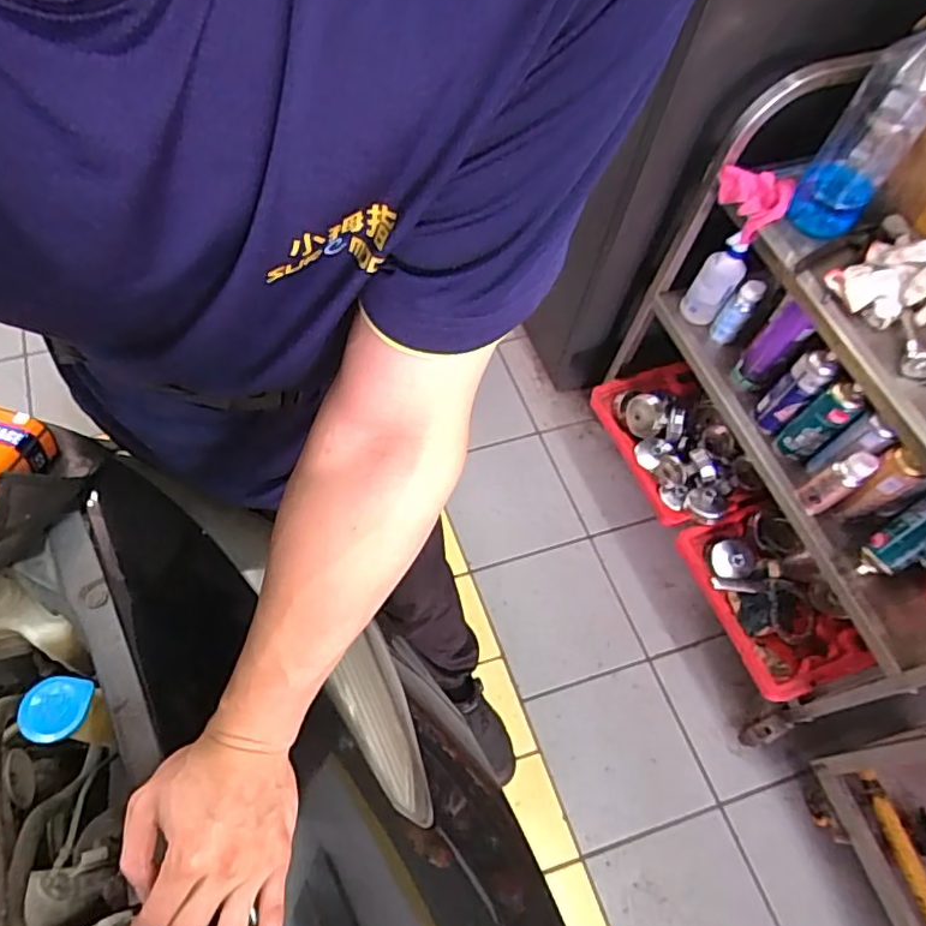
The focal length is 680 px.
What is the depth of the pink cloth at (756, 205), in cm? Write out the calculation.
Edges: (747, 169), (747, 245)
Physical size ≈ 12.2 cm
Apparent size = 245 - 169 = 76 px
Distance from the camera = focal length · physical size / apparent size = 680 · 12.2 / 76 = 109.2 cm
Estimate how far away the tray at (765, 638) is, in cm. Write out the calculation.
Edges: (726, 519), (822, 687)
Physical size ≈ 37.9 cm
Apparent size = √((822 - 726)² + (687 - 519)²) = 193 px
Distance from the camera = focal length · physical size / apparent size = 680 · 37.9 / 193 = 133.5 cm
